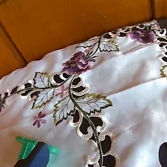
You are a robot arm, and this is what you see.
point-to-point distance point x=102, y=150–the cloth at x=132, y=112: 6.4 centimetres
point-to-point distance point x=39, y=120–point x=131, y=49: 20.5 centimetres
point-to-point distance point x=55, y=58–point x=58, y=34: 8.4 centimetres
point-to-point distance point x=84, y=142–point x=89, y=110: 4.8 centimetres
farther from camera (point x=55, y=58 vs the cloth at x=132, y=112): Point x=55, y=58
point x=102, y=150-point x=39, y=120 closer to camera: Point x=102, y=150
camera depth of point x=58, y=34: 37.6 centimetres
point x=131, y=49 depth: 28.0 centimetres
